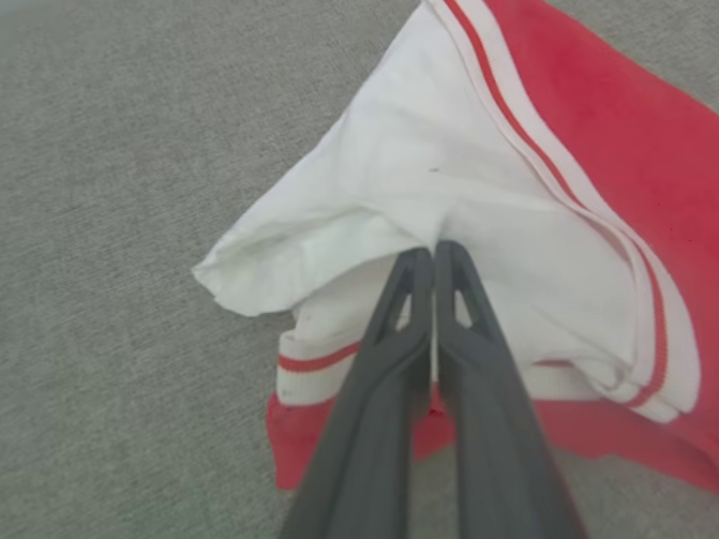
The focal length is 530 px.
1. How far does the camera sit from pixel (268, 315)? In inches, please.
7.1
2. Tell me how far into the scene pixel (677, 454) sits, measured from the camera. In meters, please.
0.144
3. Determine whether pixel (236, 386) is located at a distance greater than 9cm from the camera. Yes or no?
Yes
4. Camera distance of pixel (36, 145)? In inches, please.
8.7
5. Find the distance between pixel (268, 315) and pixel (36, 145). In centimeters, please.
12.0
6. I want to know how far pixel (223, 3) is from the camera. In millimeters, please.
243
